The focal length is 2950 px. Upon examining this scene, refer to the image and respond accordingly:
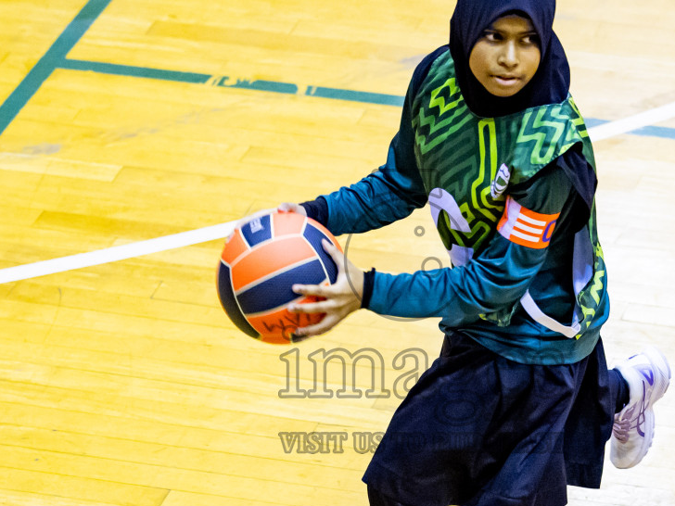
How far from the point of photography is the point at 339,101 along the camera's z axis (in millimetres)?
10321

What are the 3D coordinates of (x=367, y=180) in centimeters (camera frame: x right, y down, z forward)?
(6, -15, 621)

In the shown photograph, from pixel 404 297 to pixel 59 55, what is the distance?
5574 millimetres

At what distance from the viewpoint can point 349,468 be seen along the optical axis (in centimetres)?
780

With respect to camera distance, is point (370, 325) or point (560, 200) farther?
point (370, 325)

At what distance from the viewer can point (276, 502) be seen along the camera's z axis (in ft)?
24.9

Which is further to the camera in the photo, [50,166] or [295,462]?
[50,166]

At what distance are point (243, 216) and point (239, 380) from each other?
1268mm

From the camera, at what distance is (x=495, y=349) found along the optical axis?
237 inches

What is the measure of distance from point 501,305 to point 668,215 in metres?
3.76

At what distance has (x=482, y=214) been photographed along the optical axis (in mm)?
5700

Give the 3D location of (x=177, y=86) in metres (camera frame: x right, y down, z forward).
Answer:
(-0.57, -0.59, 10.57)

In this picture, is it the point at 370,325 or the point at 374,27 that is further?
the point at 374,27

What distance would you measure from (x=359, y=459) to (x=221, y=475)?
38 cm

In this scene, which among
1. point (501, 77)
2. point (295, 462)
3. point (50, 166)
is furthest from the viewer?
point (50, 166)

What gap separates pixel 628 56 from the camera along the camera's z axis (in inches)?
421

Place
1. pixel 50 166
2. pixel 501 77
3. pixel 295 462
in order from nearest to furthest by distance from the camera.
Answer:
pixel 501 77, pixel 295 462, pixel 50 166

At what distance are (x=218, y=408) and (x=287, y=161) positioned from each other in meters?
1.82

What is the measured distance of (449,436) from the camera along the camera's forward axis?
5.93 m

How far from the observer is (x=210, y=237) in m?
9.22

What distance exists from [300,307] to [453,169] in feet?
1.35

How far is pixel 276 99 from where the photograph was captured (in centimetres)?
1038

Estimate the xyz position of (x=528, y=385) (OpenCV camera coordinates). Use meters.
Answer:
(0.39, 0.27, 6.05)
